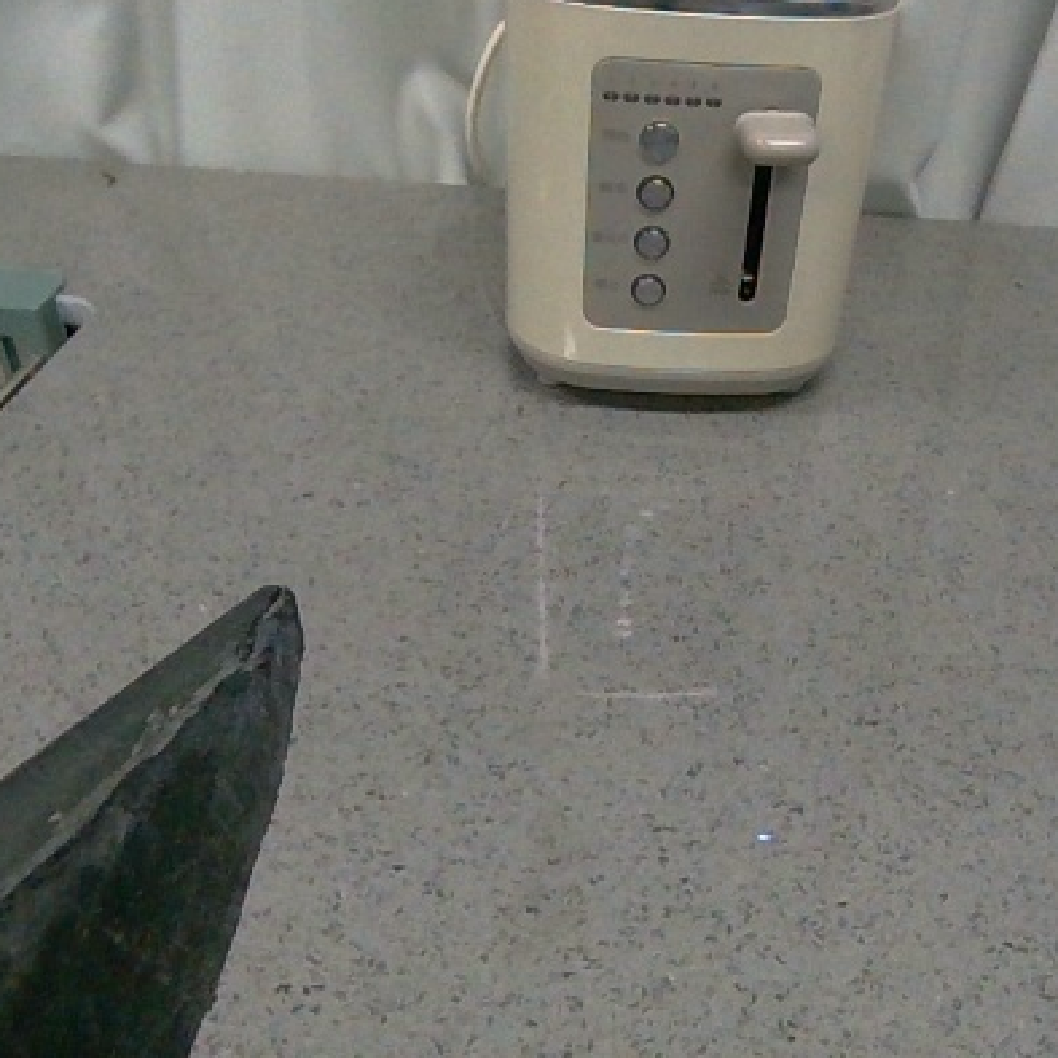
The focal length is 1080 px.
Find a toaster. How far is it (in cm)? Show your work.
Location: (699, 36)
Opposite edges: (509, 130), (868, 150)
Size in pixels = √((868 − 509)² + (150 − 130)²) = 360 px
Actual size ≈ 14.2 cm
Distance = focal length × actual size / size in pixels = 1080 × 14.2 / 360 = 42.6 cm
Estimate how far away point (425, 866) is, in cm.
28.8
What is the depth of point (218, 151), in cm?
69.7
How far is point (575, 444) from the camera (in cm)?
46.5
